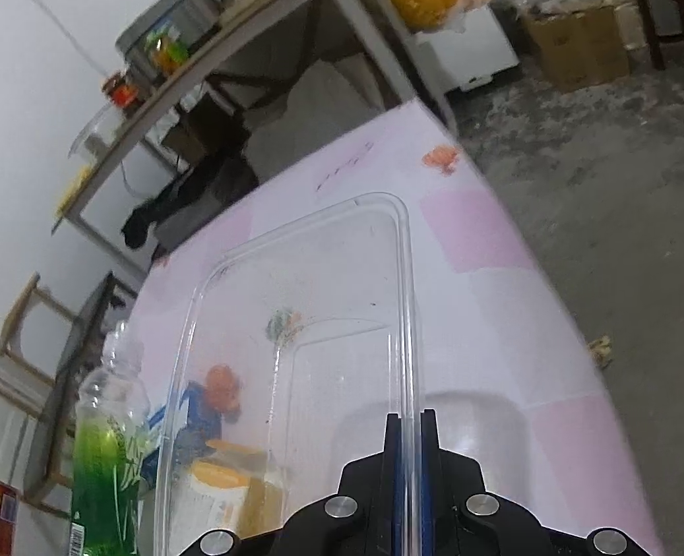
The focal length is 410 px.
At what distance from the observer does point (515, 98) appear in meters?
1.249

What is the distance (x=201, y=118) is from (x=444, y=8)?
3.960 feet

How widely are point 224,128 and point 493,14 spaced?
134.0 cm

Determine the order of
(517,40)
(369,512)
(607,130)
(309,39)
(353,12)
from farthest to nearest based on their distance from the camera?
(309,39) > (517,40) > (607,130) > (353,12) > (369,512)

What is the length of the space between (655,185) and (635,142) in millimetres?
194

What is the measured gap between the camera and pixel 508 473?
146 mm

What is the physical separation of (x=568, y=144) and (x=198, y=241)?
94.5cm

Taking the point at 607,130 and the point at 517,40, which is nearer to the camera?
the point at 607,130

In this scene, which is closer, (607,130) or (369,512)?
(369,512)

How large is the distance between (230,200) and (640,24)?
1582 millimetres

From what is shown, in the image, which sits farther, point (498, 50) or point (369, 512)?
point (498, 50)

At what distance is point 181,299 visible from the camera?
1.694 ft

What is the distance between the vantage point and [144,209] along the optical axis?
1.361 meters

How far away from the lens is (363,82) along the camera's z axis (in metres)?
1.326

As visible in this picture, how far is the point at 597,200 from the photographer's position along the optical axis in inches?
30.20

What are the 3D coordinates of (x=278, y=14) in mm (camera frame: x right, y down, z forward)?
(-156, -544, 703)

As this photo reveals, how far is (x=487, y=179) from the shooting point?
40.77 inches

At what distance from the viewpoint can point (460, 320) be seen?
0.211 metres

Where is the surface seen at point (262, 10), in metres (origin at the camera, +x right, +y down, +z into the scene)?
(-0.188, -0.552, 0.691)

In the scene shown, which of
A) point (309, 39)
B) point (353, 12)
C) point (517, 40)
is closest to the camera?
point (353, 12)

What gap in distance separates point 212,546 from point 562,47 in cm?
145.0

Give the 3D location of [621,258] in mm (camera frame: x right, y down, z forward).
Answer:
(533, -54, 645)

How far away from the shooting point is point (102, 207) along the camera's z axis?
160.1 centimetres
